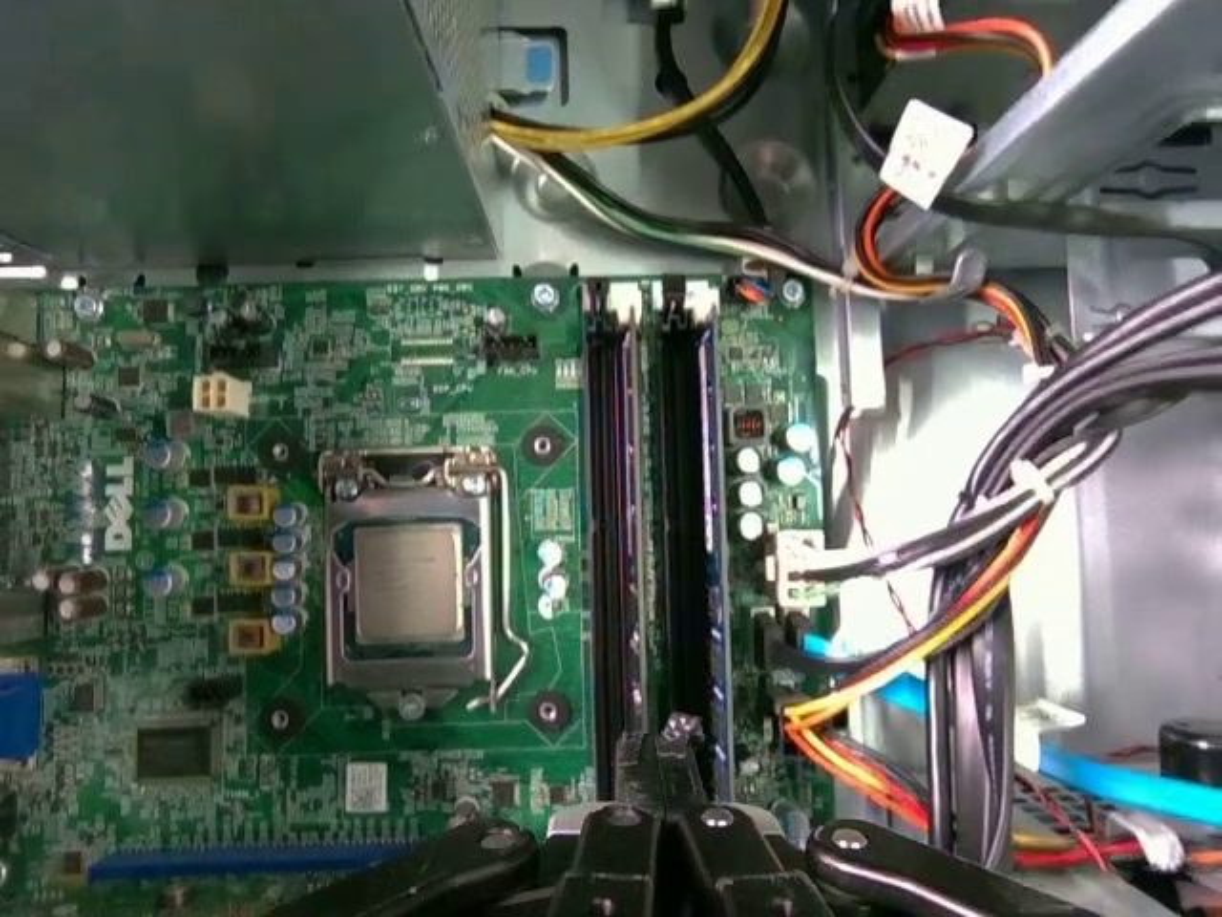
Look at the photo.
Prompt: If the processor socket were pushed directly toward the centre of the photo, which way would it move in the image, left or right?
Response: right

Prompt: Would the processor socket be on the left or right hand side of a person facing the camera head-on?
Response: right

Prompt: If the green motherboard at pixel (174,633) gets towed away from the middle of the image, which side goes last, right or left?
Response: right

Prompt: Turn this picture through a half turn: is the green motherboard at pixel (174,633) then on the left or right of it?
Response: right

